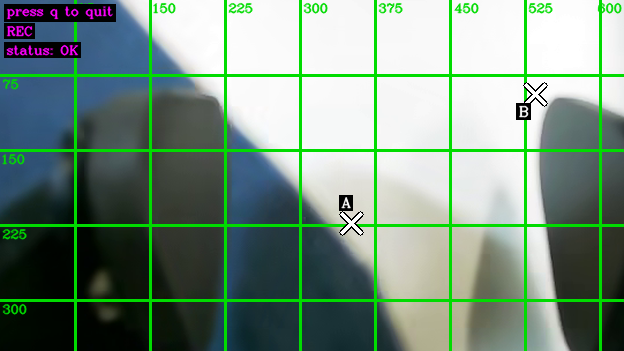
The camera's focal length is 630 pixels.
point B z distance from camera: 13.3 cm
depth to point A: 13.4 cm
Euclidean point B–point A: 4.9 cm
